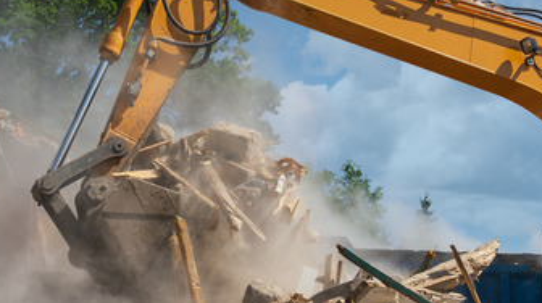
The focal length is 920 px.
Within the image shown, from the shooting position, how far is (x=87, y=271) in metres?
8.23

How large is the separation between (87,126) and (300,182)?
9.08 meters

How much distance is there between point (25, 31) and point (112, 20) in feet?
8.94

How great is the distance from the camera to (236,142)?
10061mm

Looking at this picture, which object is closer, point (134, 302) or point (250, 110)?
point (134, 302)

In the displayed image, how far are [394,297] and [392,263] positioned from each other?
636 centimetres

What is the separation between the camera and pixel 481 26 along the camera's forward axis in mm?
8256

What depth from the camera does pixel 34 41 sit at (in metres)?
26.8

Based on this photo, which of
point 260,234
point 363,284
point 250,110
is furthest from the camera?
point 250,110

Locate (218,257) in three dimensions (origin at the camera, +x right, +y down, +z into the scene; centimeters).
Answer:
(-49, 98, 858)

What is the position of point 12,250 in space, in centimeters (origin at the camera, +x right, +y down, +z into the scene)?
(-359, 137, 1280)

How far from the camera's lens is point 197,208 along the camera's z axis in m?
8.39

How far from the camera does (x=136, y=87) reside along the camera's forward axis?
7738 millimetres

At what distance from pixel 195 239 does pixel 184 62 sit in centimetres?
167

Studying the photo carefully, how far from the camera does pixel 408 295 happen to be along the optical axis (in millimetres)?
6237

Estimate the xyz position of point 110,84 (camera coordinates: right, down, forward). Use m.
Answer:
(-3.81, -1.59, 21.68)

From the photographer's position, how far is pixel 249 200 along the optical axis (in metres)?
9.60

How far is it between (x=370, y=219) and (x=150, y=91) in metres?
20.5

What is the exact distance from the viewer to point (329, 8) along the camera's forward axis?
808 cm

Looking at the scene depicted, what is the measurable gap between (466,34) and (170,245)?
10.7ft

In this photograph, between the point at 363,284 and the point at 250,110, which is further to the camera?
the point at 250,110

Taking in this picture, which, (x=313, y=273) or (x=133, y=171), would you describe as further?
(x=313, y=273)

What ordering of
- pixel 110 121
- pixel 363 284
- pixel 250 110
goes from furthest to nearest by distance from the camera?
1. pixel 250 110
2. pixel 110 121
3. pixel 363 284
